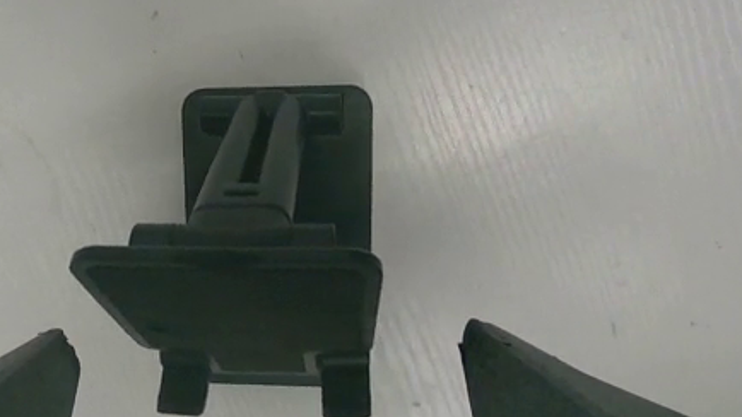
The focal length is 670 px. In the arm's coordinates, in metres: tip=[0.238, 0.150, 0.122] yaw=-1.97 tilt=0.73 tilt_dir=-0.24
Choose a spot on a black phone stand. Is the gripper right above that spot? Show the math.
Black phone stand: at (231, 306)
Spot straight below the gripper: (280, 320)
Offset right in the picture: about -0.012 m
Offset up in the picture: about 0.005 m
Picture right, in the arm's axes = (cos(yaw), sin(yaw)) = (cos(-1.97), sin(-1.97)) = (-0.389, -0.921)
Picture up, in the arm's axes = (-sin(yaw), cos(yaw)) = (0.921, -0.389)
Move = offset right * picture right + offset up * picture up = -0.012 * (-0.389, -0.921) + 0.005 * (0.921, -0.389) = (0.009, 0.009) m
Goal = tip + move = (0.238, 0.150) + (0.009, 0.009) = (0.247, 0.159) m
Distance to move = sqrt(0.009^2 + 0.009^2) = 0.013 m
Lined up (within 0.02 m)? 0.013 < 0.02, so yes
